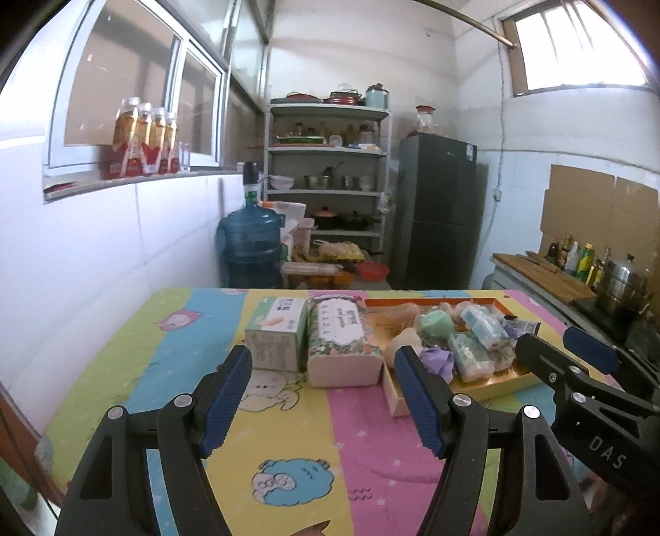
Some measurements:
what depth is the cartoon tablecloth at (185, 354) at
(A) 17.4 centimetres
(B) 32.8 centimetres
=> B
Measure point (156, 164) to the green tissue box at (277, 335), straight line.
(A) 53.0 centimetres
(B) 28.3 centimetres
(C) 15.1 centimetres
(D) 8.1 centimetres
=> A
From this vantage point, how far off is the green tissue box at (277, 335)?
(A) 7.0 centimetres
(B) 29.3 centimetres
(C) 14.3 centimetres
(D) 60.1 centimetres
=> B
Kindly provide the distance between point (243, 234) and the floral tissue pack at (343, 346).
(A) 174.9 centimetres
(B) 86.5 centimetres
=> B
